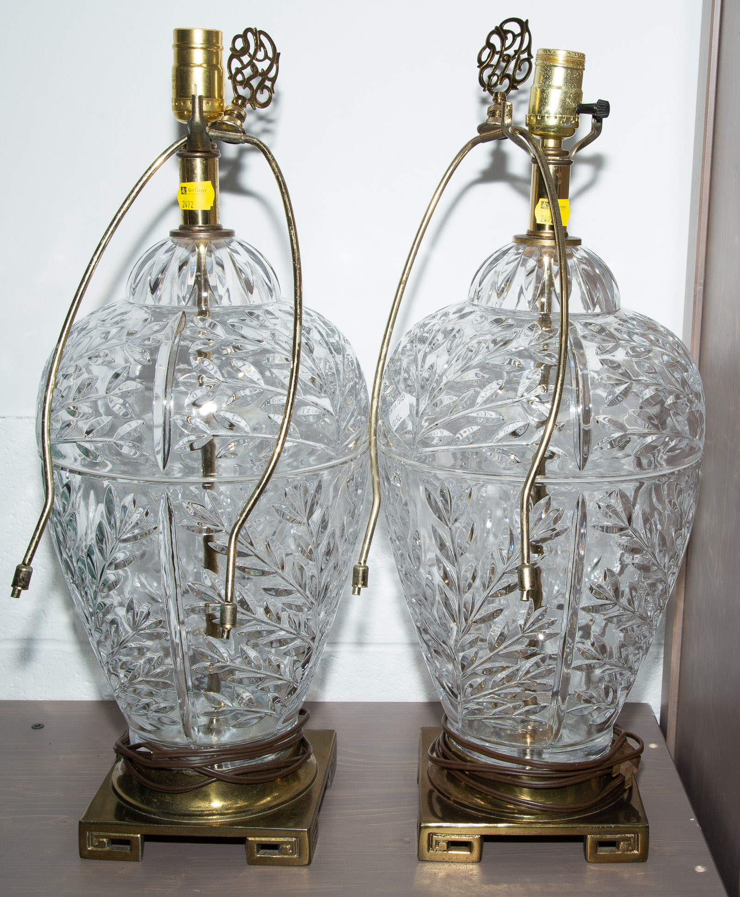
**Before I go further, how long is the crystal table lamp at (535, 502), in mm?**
roughly 541 mm

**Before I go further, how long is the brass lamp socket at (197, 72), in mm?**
roughly 60 mm

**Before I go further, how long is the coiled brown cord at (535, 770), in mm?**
roughly 144 mm

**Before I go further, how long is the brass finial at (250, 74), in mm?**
roughly 70 mm

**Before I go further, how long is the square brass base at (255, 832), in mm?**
roughly 167 mm

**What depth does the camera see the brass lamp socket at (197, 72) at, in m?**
roughly 0.954 m

